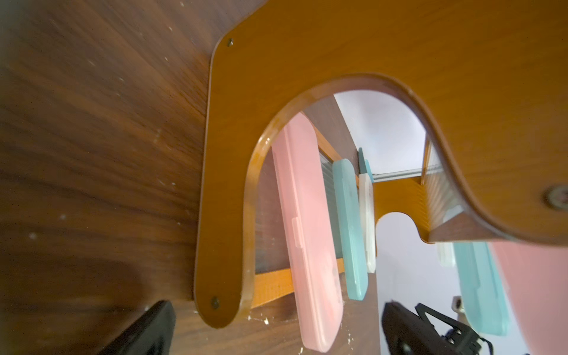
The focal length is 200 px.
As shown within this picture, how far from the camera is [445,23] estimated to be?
79mm

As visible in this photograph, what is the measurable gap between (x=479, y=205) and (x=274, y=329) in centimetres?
18.5

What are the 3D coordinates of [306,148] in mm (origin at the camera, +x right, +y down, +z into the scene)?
(24, -45, 215)

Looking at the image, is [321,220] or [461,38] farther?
[321,220]

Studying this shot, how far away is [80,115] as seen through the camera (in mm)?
92

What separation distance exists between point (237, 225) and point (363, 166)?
0.627 meters

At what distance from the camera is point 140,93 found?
115 millimetres

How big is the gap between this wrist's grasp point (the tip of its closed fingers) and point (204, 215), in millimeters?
67

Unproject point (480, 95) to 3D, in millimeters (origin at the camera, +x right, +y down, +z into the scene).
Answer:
(71, -33, 72)

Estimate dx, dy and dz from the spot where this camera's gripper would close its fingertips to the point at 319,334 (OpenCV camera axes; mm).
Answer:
(31, 65, 79)

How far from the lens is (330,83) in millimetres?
99

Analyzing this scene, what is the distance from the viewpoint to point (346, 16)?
0.327 feet

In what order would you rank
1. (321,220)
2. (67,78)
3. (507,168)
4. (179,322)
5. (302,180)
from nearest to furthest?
(507,168) < (67,78) < (179,322) < (302,180) < (321,220)

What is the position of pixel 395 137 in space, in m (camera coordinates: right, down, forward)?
(0.375, -0.172, 0.669)

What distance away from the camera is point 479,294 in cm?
27.9

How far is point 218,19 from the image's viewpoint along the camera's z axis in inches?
6.88

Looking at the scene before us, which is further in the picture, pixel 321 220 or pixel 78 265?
pixel 321 220

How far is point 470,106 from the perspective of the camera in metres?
0.073

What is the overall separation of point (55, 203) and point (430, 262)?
845 mm

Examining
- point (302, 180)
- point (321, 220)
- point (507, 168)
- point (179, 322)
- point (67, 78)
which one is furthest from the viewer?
point (321, 220)

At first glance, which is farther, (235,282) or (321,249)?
(321,249)

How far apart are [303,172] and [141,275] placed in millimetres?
146

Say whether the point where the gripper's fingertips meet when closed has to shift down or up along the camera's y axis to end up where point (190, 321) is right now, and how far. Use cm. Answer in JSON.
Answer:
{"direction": "down", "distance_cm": 2.3}

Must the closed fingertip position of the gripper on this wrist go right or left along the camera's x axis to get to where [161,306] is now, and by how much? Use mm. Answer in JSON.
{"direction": "left", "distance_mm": 54}

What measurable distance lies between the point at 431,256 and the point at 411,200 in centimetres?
30.7

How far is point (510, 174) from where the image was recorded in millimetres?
67
